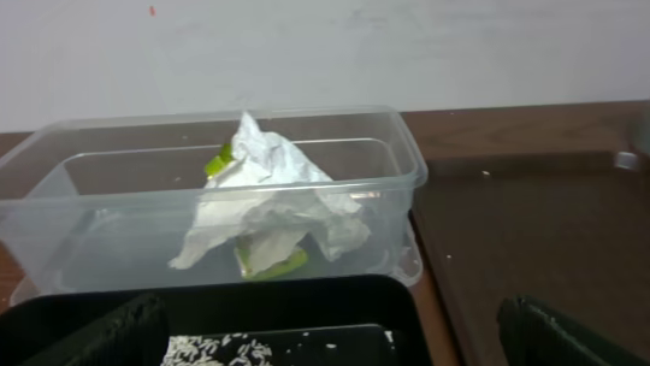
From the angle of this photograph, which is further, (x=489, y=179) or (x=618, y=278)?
(x=489, y=179)

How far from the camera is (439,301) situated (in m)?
0.297

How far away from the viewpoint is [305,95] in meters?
0.604

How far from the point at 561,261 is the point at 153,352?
33.8 centimetres

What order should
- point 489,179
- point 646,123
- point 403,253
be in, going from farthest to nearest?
point 646,123 > point 489,179 > point 403,253

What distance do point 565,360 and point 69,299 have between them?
0.291m

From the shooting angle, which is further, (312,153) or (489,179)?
(489,179)

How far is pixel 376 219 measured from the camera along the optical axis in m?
0.278

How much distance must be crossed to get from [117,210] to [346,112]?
0.682 feet

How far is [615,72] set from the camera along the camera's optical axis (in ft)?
1.960

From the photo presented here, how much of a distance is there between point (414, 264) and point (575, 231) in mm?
165

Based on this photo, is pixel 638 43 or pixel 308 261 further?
pixel 638 43

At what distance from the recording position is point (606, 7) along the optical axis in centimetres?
54.8

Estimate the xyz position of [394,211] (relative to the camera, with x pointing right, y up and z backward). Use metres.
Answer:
(0.048, -0.020, -0.273)

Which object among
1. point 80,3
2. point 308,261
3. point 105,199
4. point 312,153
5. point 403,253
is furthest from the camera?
point 80,3

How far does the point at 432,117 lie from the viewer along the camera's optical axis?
59.8 cm

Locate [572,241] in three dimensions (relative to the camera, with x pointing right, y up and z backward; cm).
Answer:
(22.4, -5.3, -34.7)

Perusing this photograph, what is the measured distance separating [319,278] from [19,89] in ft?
1.922

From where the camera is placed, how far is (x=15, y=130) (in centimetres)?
61.7

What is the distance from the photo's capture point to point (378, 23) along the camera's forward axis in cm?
55.2

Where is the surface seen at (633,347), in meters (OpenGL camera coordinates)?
(0.208, -0.110, -0.257)

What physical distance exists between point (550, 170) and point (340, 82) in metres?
0.314

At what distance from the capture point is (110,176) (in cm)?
37.2
